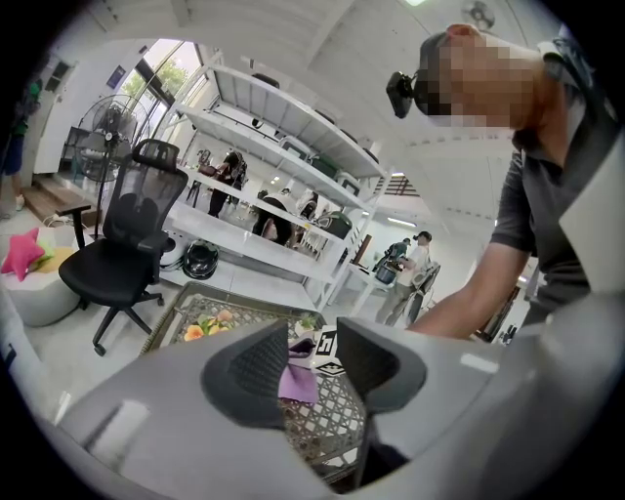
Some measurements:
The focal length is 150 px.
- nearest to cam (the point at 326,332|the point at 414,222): The point at 326,332
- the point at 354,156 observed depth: 1.3 m
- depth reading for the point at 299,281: 2.1 m
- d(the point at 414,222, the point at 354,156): 4.2 m
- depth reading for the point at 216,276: 1.3 m
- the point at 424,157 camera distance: 1.6 m
